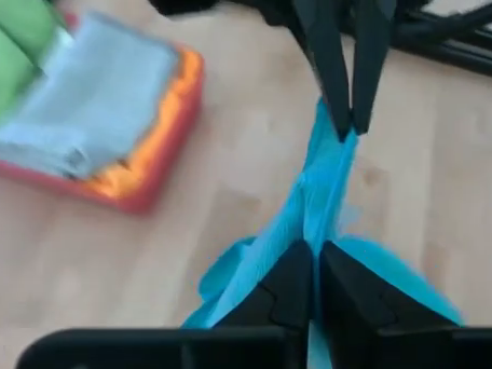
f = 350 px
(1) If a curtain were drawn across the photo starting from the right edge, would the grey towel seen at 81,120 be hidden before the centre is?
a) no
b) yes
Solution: a) no
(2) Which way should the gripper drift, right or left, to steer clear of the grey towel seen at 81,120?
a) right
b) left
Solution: a) right
